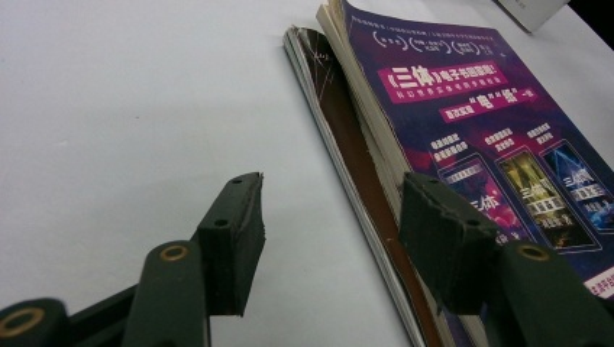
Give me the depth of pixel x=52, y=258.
around 0.109 metres
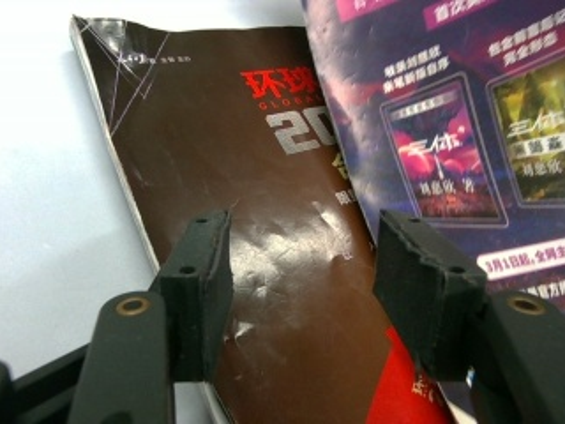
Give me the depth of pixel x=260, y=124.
around 0.167 metres
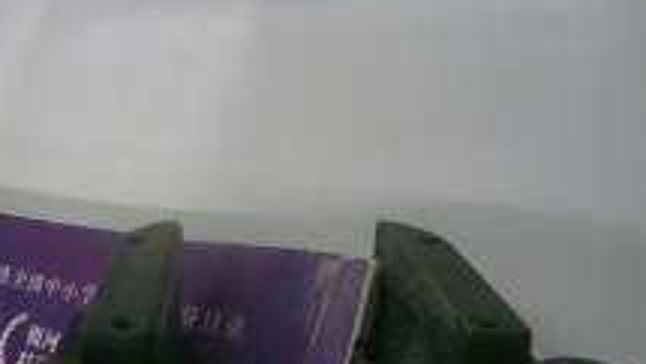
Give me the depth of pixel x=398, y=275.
around 0.089 metres
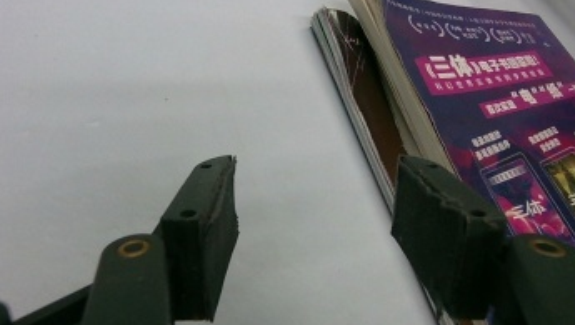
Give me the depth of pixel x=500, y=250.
around 0.070 metres
